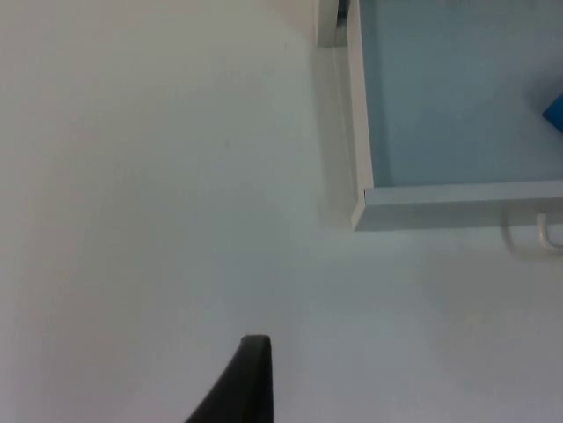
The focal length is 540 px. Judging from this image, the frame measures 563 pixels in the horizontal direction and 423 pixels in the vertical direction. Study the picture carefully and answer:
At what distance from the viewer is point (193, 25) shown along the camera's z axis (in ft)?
1.586

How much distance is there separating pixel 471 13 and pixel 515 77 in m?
0.064

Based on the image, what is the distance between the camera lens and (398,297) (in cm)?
38.7

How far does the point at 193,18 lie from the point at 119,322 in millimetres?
276

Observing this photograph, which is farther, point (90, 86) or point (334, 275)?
point (90, 86)

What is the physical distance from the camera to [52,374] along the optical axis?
372 millimetres

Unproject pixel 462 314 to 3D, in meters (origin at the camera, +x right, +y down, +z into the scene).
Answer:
(0.125, 0.065, 0.382)

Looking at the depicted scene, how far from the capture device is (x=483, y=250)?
1.308 ft

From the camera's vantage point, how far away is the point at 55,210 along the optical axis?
418 mm

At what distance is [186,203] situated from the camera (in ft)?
1.374

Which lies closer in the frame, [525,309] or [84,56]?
[525,309]

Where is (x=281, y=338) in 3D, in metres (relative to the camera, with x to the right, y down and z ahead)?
(-0.002, 0.082, 0.378)

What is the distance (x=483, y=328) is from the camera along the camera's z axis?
378mm

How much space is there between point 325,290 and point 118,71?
25.8cm

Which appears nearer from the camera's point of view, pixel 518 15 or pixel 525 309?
pixel 525 309

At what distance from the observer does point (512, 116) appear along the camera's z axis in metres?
0.437

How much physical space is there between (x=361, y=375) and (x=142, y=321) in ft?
0.520

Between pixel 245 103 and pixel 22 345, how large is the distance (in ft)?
0.817

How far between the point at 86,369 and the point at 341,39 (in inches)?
13.00

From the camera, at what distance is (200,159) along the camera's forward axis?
433 mm

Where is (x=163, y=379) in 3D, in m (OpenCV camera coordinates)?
(-0.083, 0.108, 0.370)
